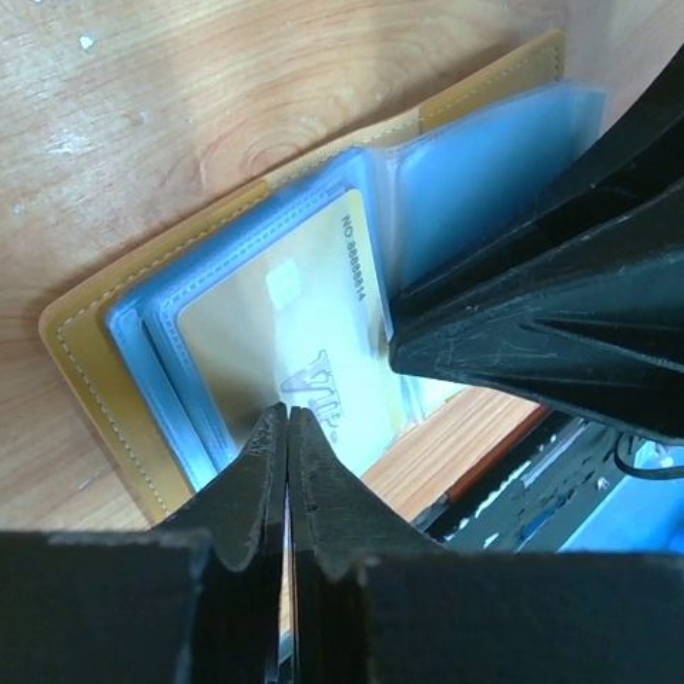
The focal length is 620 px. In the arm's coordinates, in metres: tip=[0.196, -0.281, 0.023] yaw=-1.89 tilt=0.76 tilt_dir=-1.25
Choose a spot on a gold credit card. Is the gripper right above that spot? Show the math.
Gold credit card: at (284, 328)
Spot straight below the gripper: (247, 390)
Error right in the image ≈ 0.004 m
Error up in the image ≈ 0.020 m
Image right, in the arm's axes = (cos(yaw), sin(yaw)) = (cos(-1.89), sin(-1.89)) = (-0.314, -0.949)
Image up, in the arm's axes = (-sin(yaw), cos(yaw)) = (0.949, -0.314)
Move = error right · image right + error up · image up = 0.004 · (-0.314, -0.949) + 0.020 · (0.949, -0.314) = (0.018, -0.010) m
New position = tip + move = (0.196, -0.281) + (0.018, -0.010) = (0.214, -0.291) m
Distance to move = √(0.018² + (-0.010)²) = 0.021 m
Lined up (within 0.02 m)? 0.021 ≥ 0.02, so no
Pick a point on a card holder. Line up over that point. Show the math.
Card holder: at (79, 341)
Spot straight below the gripper: (247, 390)
Error right in the image ≈ -0.043 m
Error up in the image ≈ 0.028 m
Image right, in the arm's axes = (cos(yaw), sin(yaw)) = (cos(-1.89), sin(-1.89)) = (-0.314, -0.949)
Image up, in the arm's axes = (-sin(yaw), cos(yaw)) = (0.949, -0.314)
Move = error right · image right + error up · image up = -0.043 · (-0.314, -0.949) + 0.028 · (0.949, -0.314) = (0.040, 0.032) m
New position = tip + move = (0.196, -0.281) + (0.040, 0.032) = (0.236, -0.249) m
Distance to move = √(0.040² + 0.032²) = 0.051 m
Lined up before the move (within 0.02 m)? 0.051 ≥ 0.02, so no
